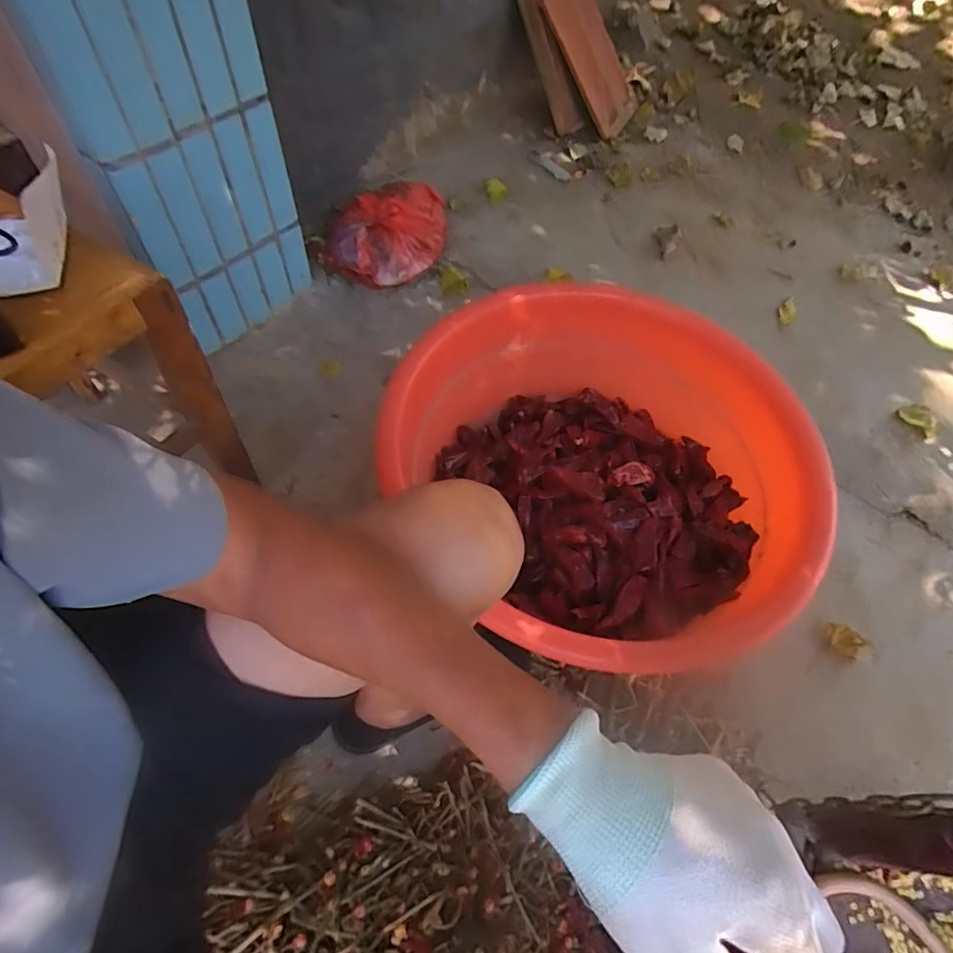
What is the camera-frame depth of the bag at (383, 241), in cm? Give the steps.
Opposite edges: (324, 236), (447, 236)
Real size parallel to the image plane ≈ 25.8 cm
Size in pixels = 447 - 324 = 123 px
Focal length ≈ 550 px
Distance = focal length · real size / size in pixels = 550 · 25.8 / 123 = 115.4 cm
